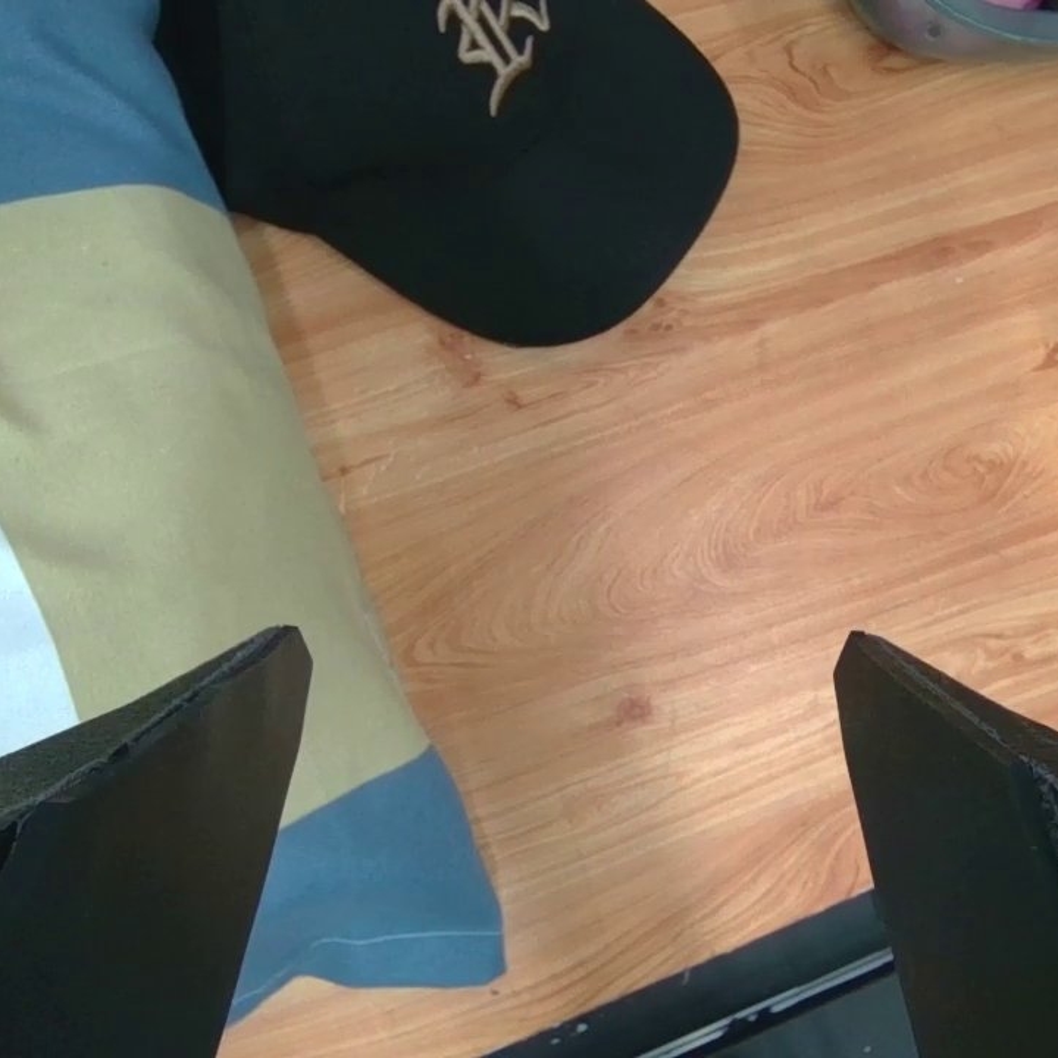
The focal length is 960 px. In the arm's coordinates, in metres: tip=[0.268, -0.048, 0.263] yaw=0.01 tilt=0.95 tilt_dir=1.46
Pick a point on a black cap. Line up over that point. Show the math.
Black cap: at (487, 137)
Going straight down, the gripper lands at: (477, 620)
Error right in the picture ~ -0.002 m
Error up in the picture ~ 0.179 m
Picture right, in the arm's axes = (cos(yaw), sin(yaw)) = (cos(0.01), sin(0.01)) = (1.000, 0.010)
Picture up, in the arm's axes = (-sin(yaw), cos(yaw)) = (-0.010, 1.000)
Move = error right * picture right + error up * picture up = -0.002 * (1.000, 0.010) + 0.179 * (-0.010, 1.000) = (-0.004, 0.179) m
New position = tip + move = (0.268, -0.048) + (-0.004, 0.179) = (0.264, 0.131) m
Length of the move = sqrt((-0.004)**2 + 0.179**2) = 0.179 m
Lined up to begin with (within 0.02 m)? 0.179 >= 0.02, so no
